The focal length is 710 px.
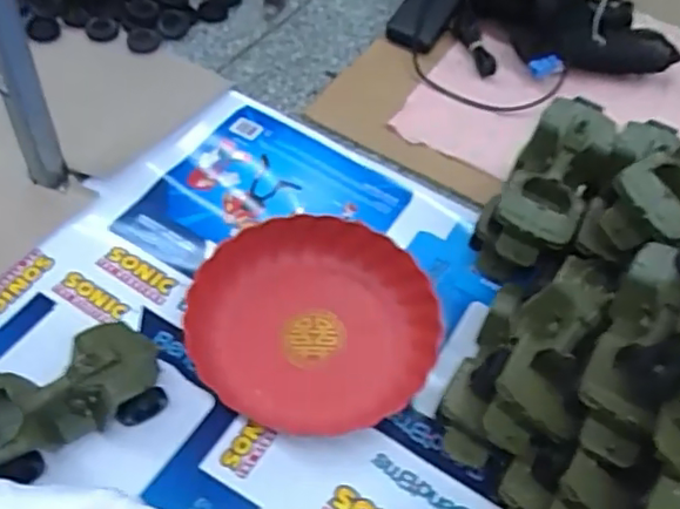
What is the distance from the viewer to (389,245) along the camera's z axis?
0.743 metres

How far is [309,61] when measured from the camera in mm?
982

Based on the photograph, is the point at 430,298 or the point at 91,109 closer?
the point at 430,298

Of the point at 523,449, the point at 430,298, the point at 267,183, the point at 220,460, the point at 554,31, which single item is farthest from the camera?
the point at 554,31

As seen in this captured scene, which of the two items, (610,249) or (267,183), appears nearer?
(610,249)

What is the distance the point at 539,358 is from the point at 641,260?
0.115m

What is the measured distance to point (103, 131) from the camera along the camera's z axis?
3.045 ft

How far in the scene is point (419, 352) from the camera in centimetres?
69.7

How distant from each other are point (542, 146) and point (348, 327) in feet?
0.919

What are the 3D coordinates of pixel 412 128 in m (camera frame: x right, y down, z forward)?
(0.093, -0.161, 0.903)

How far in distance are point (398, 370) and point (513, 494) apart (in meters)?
0.158

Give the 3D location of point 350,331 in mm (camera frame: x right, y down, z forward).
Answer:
(11, 80, 733)

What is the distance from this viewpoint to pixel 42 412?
0.610 metres

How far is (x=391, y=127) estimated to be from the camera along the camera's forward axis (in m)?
0.898

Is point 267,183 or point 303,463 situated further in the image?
point 267,183

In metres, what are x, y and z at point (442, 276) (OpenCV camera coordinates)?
(0.113, 0.024, 0.780)

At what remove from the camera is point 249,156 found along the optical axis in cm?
87.8

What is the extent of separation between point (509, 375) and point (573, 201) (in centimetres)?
22.2

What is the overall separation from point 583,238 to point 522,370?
7.03 inches

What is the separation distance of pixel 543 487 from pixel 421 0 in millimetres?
744

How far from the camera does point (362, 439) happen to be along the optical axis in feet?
2.142

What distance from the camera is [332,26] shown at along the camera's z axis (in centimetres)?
103.0

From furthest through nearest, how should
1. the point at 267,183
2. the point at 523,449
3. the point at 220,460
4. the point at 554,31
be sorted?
1. the point at 554,31
2. the point at 267,183
3. the point at 220,460
4. the point at 523,449
